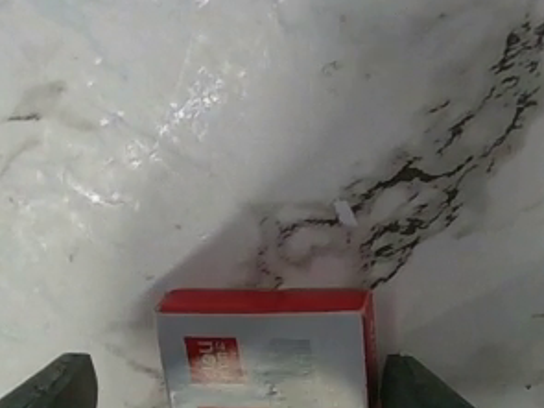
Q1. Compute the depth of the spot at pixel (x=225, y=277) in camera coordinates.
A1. 6.0 inches

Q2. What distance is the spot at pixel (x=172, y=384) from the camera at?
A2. 5.9 inches

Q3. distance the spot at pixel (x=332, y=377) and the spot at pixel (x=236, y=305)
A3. 0.9 inches

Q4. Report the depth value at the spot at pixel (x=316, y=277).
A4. 5.8 inches

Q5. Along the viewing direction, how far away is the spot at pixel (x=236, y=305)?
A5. 5.8 inches

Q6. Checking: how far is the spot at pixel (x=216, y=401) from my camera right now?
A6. 5.8 inches

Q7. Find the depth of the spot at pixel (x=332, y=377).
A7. 5.6 inches

